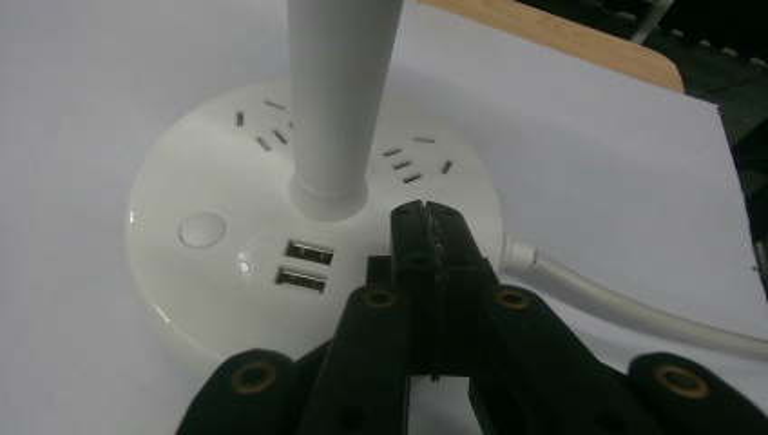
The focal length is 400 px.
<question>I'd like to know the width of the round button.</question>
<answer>Probably around 1.2 cm.</answer>
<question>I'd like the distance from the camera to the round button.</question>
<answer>Around 11.2 cm.</answer>
